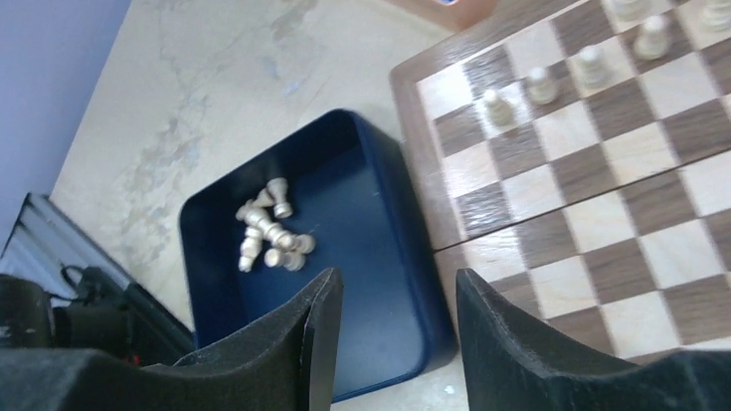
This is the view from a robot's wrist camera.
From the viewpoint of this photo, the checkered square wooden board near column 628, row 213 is 23.6cm away.
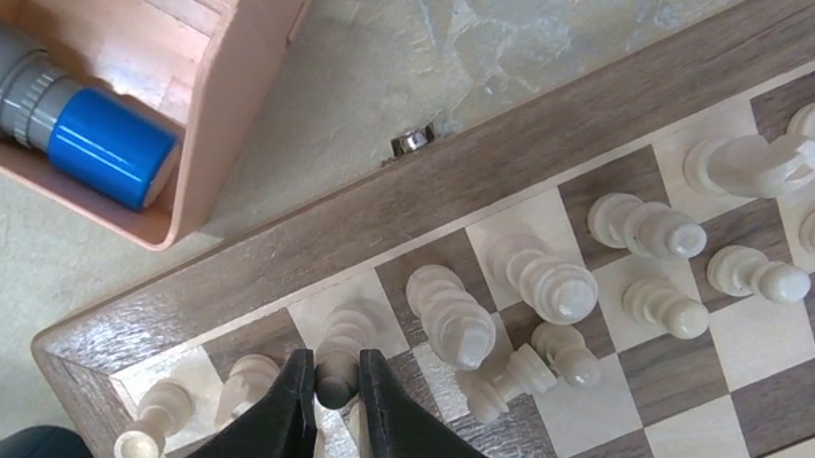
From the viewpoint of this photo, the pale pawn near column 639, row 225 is 15.2cm away.
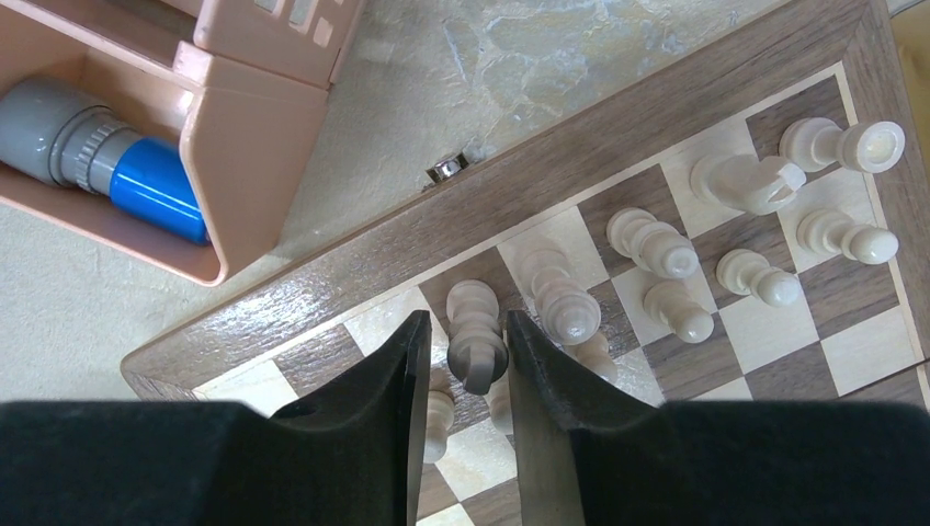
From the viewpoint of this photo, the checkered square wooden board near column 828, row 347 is 17.8cm away.
